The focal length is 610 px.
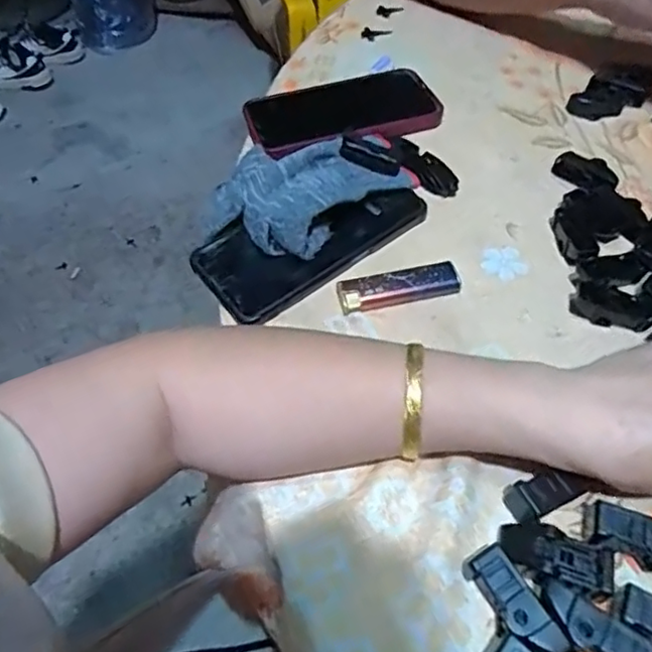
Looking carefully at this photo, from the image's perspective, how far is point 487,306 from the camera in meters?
0.401

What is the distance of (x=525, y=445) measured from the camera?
30.3 centimetres

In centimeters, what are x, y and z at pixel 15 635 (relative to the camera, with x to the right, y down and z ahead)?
(-12.0, 11.7, 24.3)

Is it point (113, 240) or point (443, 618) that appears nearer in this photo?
point (443, 618)

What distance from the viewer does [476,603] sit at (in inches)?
12.12

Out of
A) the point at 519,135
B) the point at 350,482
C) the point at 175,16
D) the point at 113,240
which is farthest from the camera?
the point at 175,16

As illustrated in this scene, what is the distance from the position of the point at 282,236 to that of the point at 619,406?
21.4 cm

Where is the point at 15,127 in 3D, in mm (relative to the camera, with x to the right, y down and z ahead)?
(-1025, -656, 1872)

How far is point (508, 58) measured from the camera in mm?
560

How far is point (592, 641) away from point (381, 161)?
304 mm

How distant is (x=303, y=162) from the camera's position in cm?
41.6

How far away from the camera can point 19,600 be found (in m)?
0.241

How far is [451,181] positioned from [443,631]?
0.988ft

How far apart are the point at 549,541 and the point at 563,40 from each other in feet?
1.706

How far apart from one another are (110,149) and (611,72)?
5.306ft

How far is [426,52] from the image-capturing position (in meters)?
0.564

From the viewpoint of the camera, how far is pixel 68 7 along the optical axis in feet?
7.729

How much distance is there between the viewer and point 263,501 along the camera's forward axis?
1.091 feet

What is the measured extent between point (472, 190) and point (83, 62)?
2.109 metres

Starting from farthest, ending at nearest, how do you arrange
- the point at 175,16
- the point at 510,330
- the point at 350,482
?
the point at 175,16 → the point at 510,330 → the point at 350,482

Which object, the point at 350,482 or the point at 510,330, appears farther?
the point at 510,330

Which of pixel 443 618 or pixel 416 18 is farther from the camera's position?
pixel 416 18

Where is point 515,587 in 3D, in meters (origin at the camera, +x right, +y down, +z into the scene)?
(0.084, 0.115, 0.295)
